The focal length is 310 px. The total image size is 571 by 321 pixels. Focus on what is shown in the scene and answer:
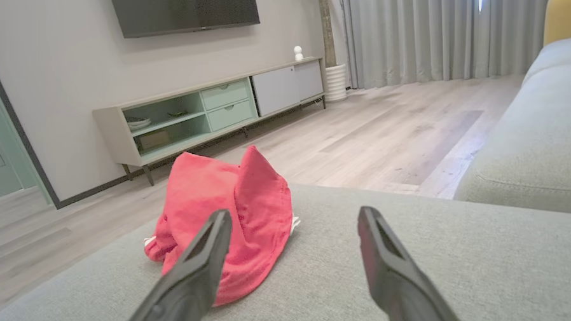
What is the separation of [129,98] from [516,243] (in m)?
2.331

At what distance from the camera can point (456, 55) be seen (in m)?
3.248

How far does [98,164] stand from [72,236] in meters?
0.674

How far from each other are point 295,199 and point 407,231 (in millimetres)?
188

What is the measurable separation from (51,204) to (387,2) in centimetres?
359.2

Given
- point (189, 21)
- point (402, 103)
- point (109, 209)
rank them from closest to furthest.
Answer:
point (109, 209) < point (189, 21) < point (402, 103)

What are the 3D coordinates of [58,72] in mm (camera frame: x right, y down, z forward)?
(-1316, -508, 1870)

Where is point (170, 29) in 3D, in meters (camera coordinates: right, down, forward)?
(-0.795, -0.897, 2.264)

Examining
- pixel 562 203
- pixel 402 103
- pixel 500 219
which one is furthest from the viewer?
pixel 402 103

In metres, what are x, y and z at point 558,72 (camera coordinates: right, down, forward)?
(0.939, -0.306, 1.072)

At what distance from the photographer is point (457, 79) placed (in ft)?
10.725

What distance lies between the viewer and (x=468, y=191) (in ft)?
1.781

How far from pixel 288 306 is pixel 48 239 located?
1724mm

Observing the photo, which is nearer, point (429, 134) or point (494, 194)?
point (494, 194)

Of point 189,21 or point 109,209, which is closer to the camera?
point 109,209

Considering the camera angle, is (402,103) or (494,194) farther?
(402,103)

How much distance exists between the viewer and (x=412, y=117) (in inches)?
87.84

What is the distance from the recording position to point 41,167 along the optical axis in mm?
1816

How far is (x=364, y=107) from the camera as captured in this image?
2.919 metres

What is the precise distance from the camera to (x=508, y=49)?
2946 millimetres

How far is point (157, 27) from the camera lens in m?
2.197

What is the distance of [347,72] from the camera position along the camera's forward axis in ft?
13.365

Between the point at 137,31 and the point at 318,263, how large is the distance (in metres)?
2.253
